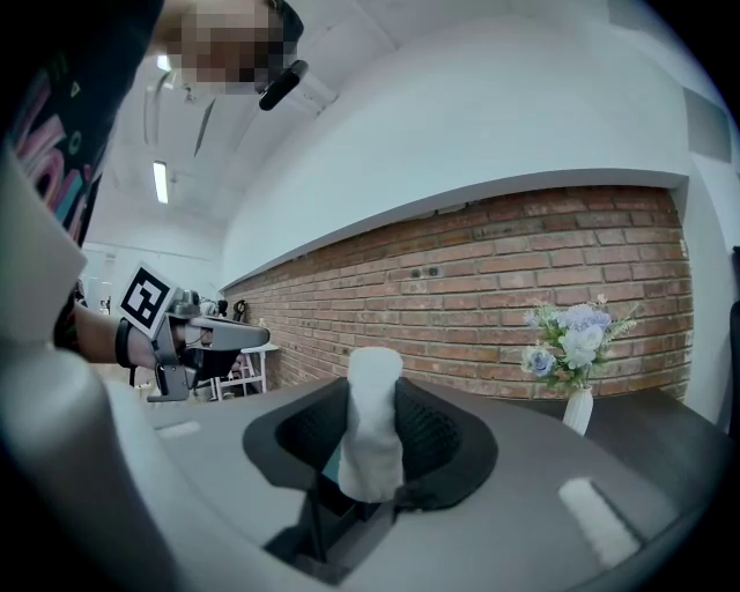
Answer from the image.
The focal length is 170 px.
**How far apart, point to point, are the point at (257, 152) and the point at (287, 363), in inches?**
Approx. 101.4 inches

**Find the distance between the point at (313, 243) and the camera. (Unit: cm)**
Approx. 90.3 centimetres

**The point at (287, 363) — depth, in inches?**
Approx. 46.9 inches

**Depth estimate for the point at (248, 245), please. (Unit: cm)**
Approx. 165.7 centimetres

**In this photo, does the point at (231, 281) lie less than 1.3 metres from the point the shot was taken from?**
No

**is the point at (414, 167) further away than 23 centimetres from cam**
Yes

